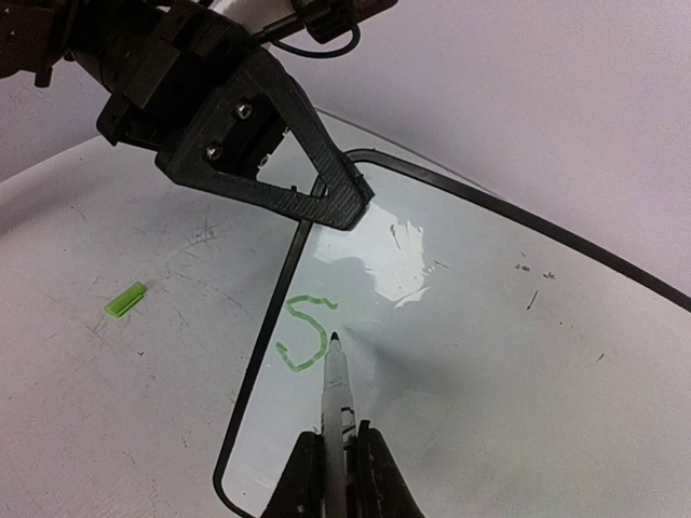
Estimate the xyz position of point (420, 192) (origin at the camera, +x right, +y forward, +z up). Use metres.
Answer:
(0.032, 0.141, 0.027)

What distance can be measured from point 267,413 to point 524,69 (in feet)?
1.750

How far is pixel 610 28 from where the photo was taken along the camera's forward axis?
1.075 feet

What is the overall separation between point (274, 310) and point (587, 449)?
0.513 ft

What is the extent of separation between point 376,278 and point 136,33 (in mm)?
163

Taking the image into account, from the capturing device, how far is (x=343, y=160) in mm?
141

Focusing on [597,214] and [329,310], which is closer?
[329,310]

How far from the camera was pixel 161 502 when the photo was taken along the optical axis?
19.0 centimetres

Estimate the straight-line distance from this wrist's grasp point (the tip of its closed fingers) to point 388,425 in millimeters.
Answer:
60

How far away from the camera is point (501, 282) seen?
0.436 ft

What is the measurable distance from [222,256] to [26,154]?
0.423 meters

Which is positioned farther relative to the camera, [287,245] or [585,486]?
[287,245]

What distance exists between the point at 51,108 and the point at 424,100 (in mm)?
610

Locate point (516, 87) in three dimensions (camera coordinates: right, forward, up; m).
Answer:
(0.262, 0.460, 0.253)

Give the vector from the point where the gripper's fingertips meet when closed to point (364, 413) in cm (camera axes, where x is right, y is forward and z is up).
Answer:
(0.9, 5.6, -1.4)

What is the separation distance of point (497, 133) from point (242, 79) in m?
0.495

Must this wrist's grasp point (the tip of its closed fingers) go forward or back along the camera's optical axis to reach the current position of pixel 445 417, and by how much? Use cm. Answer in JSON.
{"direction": "forward", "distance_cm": 4.7}

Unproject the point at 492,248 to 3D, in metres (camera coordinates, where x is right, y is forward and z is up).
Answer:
(0.059, 0.133, 0.005)

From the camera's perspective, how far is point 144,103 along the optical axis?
11.5cm

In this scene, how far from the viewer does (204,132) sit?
0.136 meters

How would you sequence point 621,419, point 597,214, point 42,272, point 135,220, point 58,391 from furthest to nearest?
point 597,214 > point 135,220 > point 42,272 > point 58,391 > point 621,419

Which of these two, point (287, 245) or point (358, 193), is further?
point (287, 245)

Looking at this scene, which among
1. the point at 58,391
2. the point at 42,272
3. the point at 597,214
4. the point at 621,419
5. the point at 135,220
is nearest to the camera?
the point at 621,419

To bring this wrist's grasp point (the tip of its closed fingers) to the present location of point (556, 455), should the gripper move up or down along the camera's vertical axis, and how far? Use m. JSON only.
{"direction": "down", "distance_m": 0.034}

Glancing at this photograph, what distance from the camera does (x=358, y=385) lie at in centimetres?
15.1

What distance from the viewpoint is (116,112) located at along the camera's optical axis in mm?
117

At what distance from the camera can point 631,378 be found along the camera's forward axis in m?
0.117
